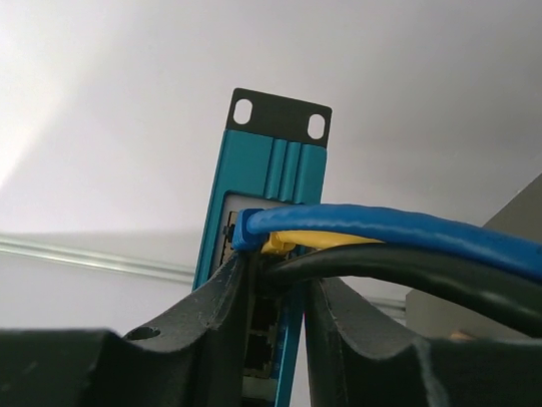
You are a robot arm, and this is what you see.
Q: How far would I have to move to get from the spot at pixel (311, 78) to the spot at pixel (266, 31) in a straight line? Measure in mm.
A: 60
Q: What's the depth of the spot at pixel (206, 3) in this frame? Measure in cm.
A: 31.6
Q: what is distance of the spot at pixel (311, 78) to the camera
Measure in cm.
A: 36.3
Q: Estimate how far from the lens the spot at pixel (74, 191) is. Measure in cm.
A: 60.5
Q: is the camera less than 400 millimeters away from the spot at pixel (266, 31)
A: yes
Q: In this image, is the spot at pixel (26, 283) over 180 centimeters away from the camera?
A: no
